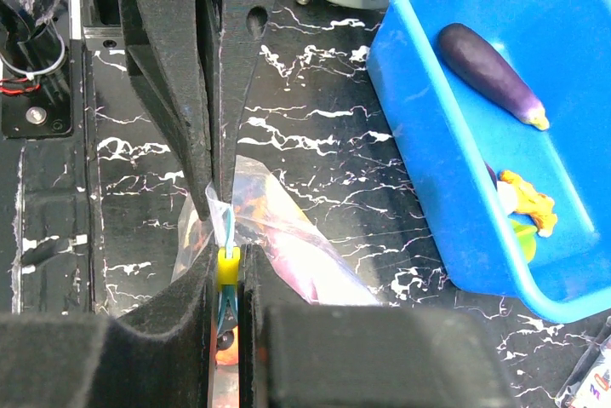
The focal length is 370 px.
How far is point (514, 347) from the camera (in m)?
0.43
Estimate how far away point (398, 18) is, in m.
0.38
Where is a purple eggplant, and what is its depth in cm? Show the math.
Pixel: (473, 60)
Opposite edges: (442, 29), (543, 129)
Apparent span = √((543 − 442)² + (129 − 29)²) = 142 px
Actual span ≈ 20.4 cm
Depth = focal length × actual span / apparent span = 370 × 20.4 / 142 = 53.2 cm
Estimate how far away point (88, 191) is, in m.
0.39
